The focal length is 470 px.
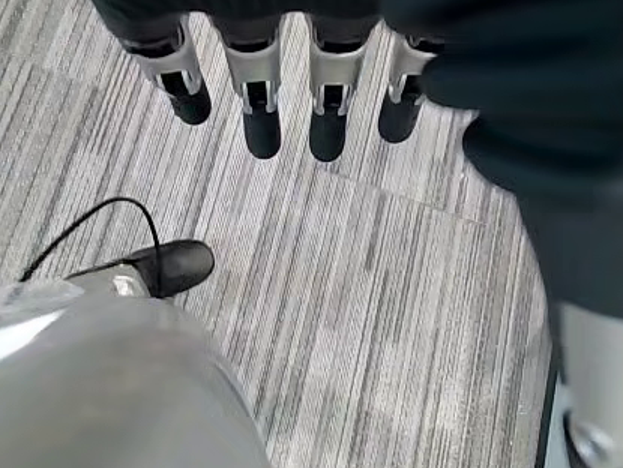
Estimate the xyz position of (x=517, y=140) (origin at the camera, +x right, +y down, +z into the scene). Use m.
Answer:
(0.029, -0.013, 0.067)

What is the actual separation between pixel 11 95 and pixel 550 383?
84.0 cm

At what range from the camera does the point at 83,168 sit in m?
0.567

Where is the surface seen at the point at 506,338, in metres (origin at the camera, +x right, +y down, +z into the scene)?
(0.293, 0.157, 0.710)

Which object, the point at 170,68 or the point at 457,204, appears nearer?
the point at 170,68

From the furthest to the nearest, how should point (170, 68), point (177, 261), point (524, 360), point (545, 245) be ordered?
1. point (524, 360)
2. point (177, 261)
3. point (170, 68)
4. point (545, 245)

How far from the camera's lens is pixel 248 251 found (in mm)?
613

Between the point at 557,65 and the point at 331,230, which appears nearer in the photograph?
the point at 557,65

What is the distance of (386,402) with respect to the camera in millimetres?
645

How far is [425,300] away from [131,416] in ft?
1.761

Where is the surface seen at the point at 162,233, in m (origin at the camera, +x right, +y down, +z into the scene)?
(-0.186, -0.001, 0.585)

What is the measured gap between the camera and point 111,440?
0.179 meters

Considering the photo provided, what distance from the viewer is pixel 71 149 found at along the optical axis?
56.5 centimetres

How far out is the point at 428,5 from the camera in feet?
0.197

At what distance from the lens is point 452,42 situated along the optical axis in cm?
6.4

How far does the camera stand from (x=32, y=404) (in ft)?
0.654

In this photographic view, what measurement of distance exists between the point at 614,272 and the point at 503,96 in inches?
1.23

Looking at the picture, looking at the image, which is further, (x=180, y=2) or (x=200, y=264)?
(x=200, y=264)

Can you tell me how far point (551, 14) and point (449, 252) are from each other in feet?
2.198

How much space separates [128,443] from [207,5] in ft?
0.532

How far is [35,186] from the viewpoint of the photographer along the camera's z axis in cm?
55.2

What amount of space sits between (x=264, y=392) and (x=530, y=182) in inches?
22.85

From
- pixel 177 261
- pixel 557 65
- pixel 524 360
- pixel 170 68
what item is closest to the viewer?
pixel 557 65
